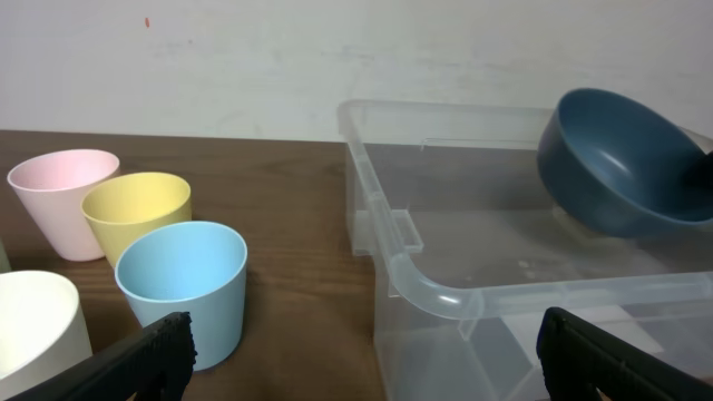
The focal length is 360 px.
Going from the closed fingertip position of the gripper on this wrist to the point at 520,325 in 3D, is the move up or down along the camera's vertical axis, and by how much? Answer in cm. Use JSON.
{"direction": "down", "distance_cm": 2.2}

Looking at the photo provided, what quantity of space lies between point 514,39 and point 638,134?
0.265 meters

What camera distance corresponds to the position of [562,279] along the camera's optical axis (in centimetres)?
36.6

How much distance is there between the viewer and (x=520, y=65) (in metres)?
0.572

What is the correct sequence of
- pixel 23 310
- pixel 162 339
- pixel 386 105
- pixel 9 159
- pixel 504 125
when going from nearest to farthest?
pixel 162 339, pixel 23 310, pixel 386 105, pixel 504 125, pixel 9 159

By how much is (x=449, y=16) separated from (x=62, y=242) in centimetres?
54.2

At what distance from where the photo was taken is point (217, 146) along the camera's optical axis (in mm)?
560

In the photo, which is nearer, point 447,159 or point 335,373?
point 335,373

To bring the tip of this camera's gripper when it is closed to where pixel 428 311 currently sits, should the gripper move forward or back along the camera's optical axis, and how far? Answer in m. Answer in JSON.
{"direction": "forward", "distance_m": 0.058}

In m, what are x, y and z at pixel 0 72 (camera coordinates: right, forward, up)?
(-0.507, 0.508, 0.182)

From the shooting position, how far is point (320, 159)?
0.554 m

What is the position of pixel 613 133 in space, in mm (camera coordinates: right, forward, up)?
(261, 368, 70)

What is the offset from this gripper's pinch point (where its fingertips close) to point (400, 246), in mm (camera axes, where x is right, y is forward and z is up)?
(21, 84, 11)

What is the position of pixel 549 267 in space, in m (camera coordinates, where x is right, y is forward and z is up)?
(0.201, 0.380, -0.070)

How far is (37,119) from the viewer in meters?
0.544

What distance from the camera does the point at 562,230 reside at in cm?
44.4

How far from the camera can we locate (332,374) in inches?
10.28

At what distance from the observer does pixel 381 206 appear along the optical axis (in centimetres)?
21.0

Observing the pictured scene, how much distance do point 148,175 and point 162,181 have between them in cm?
1.2

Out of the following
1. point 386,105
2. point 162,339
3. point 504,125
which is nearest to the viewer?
point 162,339

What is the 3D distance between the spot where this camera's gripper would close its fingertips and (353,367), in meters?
0.194

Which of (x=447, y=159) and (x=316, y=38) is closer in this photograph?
(x=447, y=159)

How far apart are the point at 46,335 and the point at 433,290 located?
0.232m

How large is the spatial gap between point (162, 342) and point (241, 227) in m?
0.334

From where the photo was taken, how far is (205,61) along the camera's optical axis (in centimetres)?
52.6

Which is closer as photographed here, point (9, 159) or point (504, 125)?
point (504, 125)

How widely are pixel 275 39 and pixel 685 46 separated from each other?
652 millimetres
